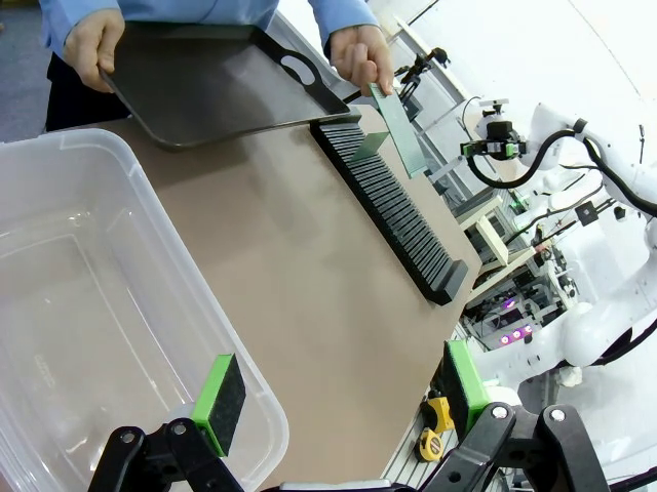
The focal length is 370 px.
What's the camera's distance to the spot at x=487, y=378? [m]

Close to 0.911 m.

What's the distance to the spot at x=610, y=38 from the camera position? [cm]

I'd say 258.3 cm.

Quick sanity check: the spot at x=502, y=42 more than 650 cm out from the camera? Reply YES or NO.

NO

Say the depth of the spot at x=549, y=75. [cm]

303.5 cm, roughly.

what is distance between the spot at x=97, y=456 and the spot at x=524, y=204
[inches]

Roughly 122.4 in.

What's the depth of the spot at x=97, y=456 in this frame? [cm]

Roughly 23.8 cm from the viewpoint.

